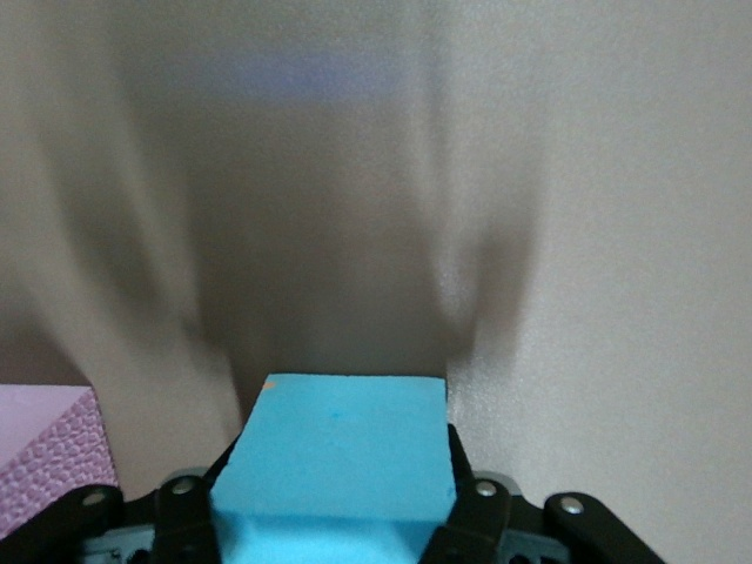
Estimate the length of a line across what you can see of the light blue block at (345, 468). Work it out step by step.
True size ≈ 6.0 cm
Edge pixels: (225, 468), (450, 468)
Size in the image = 450 − 225 = 225 px
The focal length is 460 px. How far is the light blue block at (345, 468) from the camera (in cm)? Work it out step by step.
Depth = focal length × true size ÷ size in the image = 460 × 6.0 ÷ 225 = 12.3 cm
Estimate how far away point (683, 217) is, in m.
0.132
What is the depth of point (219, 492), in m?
0.112
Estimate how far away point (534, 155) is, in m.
0.128
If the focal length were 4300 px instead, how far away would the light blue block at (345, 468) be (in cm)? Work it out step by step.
Depth = focal length × true size ÷ size in the image = 4300 × 6.0 ÷ 225 = 114.7 cm
